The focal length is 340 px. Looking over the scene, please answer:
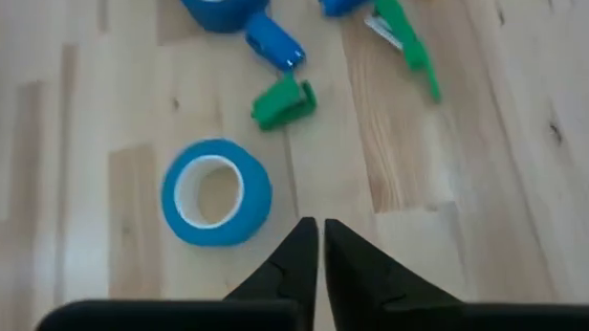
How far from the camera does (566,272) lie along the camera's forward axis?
171 millimetres

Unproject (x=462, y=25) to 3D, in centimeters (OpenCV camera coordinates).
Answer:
(10.3, -8.5, 21.1)

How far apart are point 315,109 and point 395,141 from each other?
0.175 ft

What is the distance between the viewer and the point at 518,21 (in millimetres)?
204

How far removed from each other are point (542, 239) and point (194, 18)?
0.829 ft

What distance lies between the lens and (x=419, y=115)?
0.204m

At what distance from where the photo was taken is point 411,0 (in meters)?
0.222

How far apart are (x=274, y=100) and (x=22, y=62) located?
239mm

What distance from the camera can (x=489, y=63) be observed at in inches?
7.97

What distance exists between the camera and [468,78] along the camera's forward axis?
203mm

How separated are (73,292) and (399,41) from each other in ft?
0.879

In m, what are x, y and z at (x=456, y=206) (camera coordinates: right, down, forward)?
(0.089, 0.023, 0.189)

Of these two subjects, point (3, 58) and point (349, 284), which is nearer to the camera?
point (349, 284)

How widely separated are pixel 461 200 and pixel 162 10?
0.251 m

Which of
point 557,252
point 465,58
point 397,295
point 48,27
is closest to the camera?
point 397,295

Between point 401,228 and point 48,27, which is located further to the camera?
point 48,27

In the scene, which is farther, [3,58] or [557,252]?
[3,58]

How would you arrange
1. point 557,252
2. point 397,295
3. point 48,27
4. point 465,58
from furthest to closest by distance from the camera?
point 48,27
point 465,58
point 557,252
point 397,295

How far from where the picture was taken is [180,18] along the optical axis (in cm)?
25.9

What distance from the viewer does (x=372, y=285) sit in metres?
0.064

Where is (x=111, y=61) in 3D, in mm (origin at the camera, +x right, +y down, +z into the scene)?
(-143, -81, 265)

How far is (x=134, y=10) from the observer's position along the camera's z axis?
271 mm

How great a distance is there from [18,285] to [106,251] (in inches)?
2.98
